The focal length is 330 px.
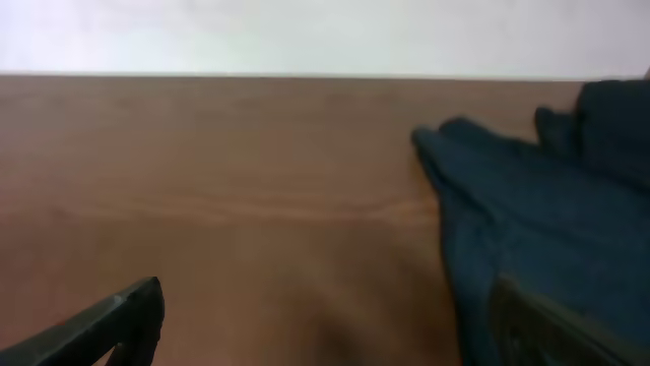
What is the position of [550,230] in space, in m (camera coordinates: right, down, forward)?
(0.210, 0.045, 0.300)

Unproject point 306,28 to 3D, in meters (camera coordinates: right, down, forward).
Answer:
(-0.026, -0.250, 0.539)

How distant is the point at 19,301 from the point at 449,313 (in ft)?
1.14

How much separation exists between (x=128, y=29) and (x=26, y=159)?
0.27 m

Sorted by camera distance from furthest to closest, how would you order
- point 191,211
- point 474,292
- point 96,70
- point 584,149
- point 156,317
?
point 96,70
point 584,149
point 191,211
point 474,292
point 156,317

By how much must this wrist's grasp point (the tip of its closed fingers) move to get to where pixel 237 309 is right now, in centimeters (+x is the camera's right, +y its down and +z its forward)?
(-6.8, 6.7, 16.8)

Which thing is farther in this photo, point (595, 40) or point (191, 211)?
point (595, 40)

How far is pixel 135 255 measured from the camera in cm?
30.0

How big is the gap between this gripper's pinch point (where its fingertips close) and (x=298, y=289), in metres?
0.19

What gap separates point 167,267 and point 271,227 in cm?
10.0

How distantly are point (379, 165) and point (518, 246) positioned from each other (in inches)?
6.75

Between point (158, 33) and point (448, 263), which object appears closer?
point (448, 263)

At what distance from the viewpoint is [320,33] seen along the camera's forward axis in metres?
0.54

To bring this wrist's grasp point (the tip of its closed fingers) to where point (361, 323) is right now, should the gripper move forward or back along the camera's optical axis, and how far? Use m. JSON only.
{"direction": "forward", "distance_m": 0.159}

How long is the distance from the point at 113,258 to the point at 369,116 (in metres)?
0.36

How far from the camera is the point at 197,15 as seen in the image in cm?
53.1

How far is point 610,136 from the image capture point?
394 mm

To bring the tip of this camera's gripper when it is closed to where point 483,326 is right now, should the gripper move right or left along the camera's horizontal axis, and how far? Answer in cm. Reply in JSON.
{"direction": "right", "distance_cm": 12.2}

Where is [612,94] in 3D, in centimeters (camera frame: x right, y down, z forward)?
(41.4, -12.5, 46.5)

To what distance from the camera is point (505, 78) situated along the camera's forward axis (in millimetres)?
580

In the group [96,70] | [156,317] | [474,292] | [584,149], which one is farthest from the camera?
[96,70]

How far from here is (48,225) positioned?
32.7 cm

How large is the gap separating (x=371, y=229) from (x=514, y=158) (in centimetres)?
20.4

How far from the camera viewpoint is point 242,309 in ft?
0.86

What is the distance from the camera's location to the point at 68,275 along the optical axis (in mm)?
285

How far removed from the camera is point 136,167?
0.40 m

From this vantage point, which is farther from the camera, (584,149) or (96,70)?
(96,70)
